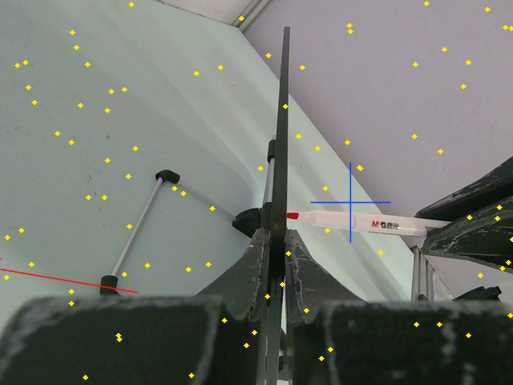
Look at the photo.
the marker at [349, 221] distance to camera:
16.8 cm
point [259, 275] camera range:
9.2 cm
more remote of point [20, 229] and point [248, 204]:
Point [248, 204]
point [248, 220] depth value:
40.0 cm
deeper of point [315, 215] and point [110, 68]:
Point [110, 68]
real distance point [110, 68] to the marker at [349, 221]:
35.3 cm
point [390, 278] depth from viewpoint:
62.5 cm
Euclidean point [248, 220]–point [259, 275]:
30.8 cm
